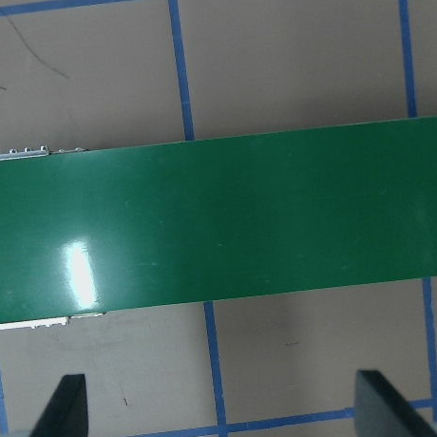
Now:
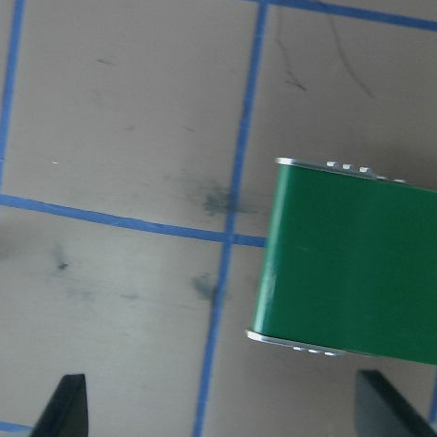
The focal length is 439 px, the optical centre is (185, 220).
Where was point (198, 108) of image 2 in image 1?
out of view
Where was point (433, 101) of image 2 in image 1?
[125, 66]
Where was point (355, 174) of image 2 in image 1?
[31, 154]
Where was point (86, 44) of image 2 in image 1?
out of view
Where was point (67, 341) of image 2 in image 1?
out of view
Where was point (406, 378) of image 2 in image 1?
[180, 327]
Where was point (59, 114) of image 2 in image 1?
out of view
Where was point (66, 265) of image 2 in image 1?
out of view
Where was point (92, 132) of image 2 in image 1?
out of view
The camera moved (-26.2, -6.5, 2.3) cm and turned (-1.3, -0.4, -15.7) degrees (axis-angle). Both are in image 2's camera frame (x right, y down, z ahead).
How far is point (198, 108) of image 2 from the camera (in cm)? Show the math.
In image 1: out of view, so can't triangulate
Estimated depth ≈ 44.3 cm
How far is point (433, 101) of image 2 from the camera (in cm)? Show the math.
In image 1: (125, 66)
Lens distortion: small
Without the rotation = (125, 66) rotated by (1.3, 0.4, 15.7) degrees = (173, 45)
Shift in x = 173 - 433 = -260 px
Pixels from centre = 173 - 185 = -12 px
Depth = (focal length * move right - pixels from centre * move ahead) / shift = (439 * (-26.2) - (-12) * 2.3) / (-260) = (-11501.8 - (-27.6)) / (-260) = -11474.2 / (-260) = 44.1 cm
